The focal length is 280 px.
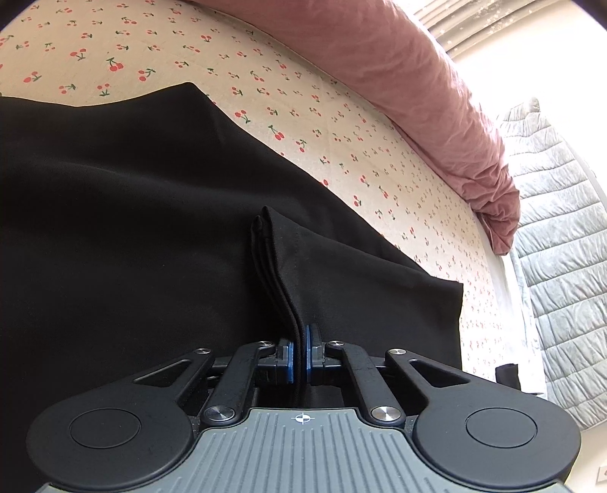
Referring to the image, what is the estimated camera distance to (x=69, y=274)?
0.283 feet

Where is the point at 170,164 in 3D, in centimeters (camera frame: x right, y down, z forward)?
(-7.1, -5.2, 13.2)

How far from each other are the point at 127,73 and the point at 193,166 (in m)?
0.11

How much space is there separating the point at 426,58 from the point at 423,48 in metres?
0.02

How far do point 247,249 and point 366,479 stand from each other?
0.13 metres

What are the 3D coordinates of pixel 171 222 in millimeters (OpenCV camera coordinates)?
(-64, -19, 125)

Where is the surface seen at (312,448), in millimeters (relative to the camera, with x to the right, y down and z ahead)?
(2, 37, 47)

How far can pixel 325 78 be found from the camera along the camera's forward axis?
36.5 cm

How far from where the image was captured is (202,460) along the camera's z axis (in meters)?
0.04

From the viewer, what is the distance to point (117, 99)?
135 millimetres

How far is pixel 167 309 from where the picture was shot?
0.12 metres

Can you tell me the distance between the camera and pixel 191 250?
0.433 feet

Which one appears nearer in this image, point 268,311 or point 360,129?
point 268,311

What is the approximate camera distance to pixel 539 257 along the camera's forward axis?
0.90 meters

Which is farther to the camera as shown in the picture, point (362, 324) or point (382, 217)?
point (382, 217)

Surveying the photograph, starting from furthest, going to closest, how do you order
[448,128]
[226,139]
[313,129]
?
[448,128] → [313,129] → [226,139]

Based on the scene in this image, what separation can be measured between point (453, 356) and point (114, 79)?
1.295 feet

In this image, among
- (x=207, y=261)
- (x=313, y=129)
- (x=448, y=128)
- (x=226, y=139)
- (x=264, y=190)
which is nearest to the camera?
(x=207, y=261)

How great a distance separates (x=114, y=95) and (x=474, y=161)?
709 millimetres

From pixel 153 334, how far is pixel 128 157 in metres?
0.09

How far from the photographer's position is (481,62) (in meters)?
1.52

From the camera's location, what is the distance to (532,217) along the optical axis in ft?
3.18

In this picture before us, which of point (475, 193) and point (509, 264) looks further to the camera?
point (509, 264)
